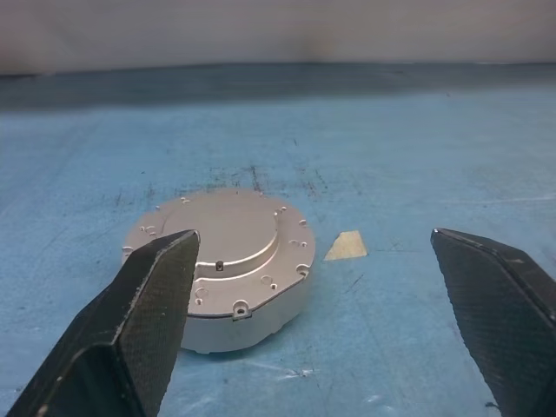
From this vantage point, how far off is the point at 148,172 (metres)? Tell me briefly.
0.326 meters from the camera.
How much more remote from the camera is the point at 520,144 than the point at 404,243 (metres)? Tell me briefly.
About 0.136 meters further away.
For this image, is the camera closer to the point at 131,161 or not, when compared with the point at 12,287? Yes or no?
No
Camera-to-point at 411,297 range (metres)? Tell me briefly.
0.199 meters, roughly.
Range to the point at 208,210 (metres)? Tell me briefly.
0.191 meters.
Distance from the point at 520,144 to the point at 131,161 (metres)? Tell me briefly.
Looks like 0.415 meters.
